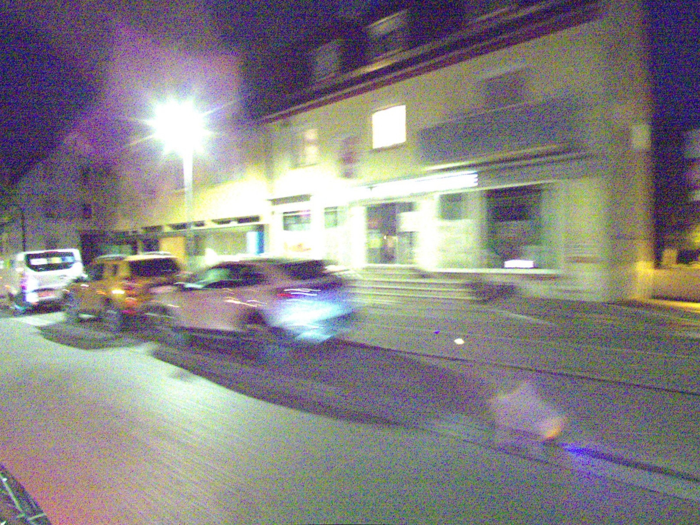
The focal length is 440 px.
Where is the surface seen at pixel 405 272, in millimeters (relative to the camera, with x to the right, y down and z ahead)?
(1702, 295, 13443)

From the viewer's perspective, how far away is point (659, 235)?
21541 millimetres

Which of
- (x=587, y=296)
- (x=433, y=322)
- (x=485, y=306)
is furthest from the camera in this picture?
(x=587, y=296)

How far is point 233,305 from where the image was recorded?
6560mm

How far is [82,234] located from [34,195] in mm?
4247

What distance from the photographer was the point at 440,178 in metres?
12.9

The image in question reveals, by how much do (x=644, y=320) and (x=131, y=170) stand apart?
2740cm

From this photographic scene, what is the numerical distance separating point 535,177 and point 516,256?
2.11 m

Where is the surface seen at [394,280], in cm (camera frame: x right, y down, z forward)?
(132, 53, 1288)

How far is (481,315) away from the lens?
9.12 m

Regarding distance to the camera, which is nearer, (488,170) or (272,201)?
(488,170)

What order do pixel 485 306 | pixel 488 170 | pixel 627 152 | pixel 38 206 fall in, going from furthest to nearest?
pixel 38 206 → pixel 627 152 → pixel 488 170 → pixel 485 306

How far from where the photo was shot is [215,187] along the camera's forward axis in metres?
20.9

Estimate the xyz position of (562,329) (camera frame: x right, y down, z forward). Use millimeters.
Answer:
(3495, 1078, 7207)

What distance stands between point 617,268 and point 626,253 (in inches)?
57.8

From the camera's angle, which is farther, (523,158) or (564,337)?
(523,158)

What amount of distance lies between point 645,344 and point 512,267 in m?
5.75

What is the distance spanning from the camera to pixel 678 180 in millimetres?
19867

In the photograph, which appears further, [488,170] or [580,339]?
[488,170]

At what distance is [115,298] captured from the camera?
30.1 feet

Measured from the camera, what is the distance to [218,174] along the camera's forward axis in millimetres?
20892

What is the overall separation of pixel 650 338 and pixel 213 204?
61.5 feet

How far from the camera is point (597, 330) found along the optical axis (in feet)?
23.4
